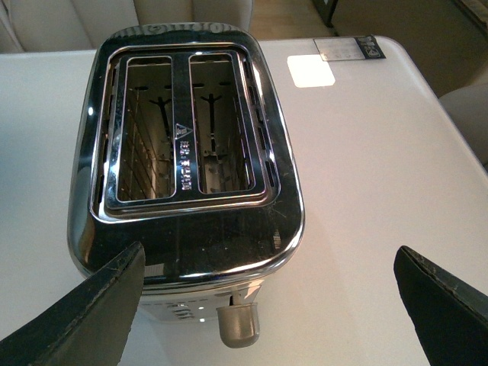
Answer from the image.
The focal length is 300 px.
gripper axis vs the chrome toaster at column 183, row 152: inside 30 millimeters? no
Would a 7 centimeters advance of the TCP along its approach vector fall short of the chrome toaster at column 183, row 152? yes
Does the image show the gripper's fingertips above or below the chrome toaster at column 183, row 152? below
